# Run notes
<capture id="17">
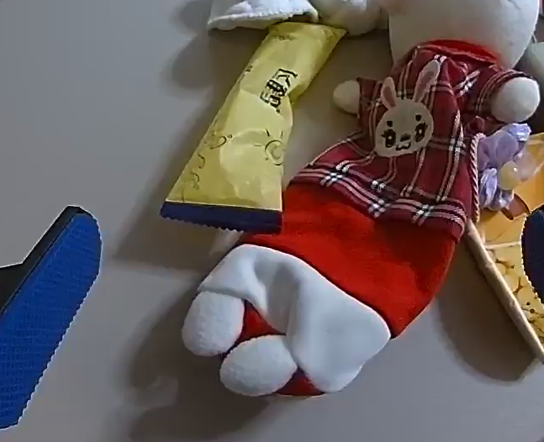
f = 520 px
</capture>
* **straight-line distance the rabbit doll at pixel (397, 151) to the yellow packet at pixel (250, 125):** 6 centimetres.
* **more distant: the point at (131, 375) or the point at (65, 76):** The point at (65, 76).
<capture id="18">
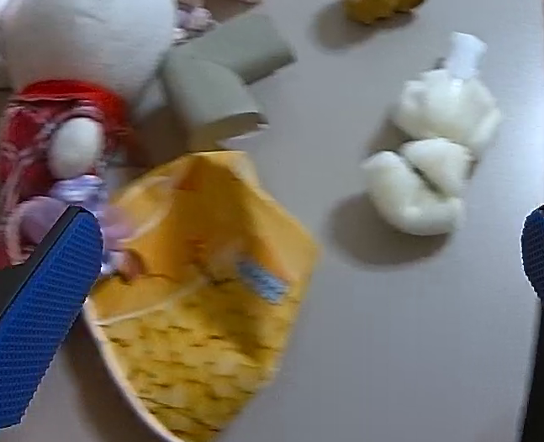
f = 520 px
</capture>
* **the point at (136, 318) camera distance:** 17 centimetres.
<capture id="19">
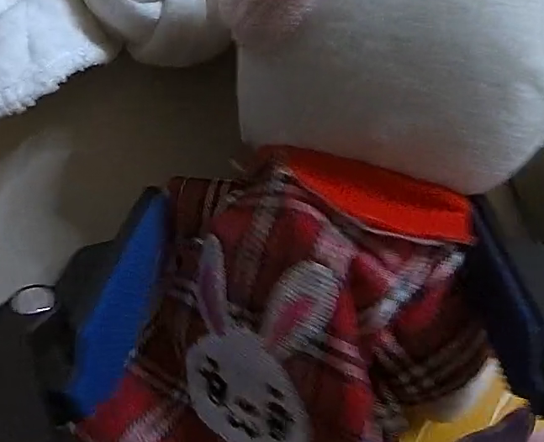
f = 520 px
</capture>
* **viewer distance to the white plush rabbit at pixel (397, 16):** 8 centimetres.
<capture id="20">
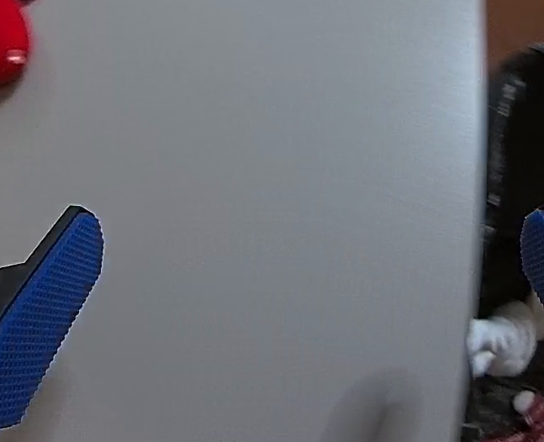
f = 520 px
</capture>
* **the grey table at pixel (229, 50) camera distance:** 19 centimetres.
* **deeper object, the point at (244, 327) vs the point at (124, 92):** The point at (124, 92).
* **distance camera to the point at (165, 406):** 15 centimetres.
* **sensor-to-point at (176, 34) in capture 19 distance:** 11 centimetres.
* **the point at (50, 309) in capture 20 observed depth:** 10 centimetres.
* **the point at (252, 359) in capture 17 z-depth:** 16 centimetres.
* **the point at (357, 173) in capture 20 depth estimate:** 17 centimetres.
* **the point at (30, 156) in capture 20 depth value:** 17 centimetres.
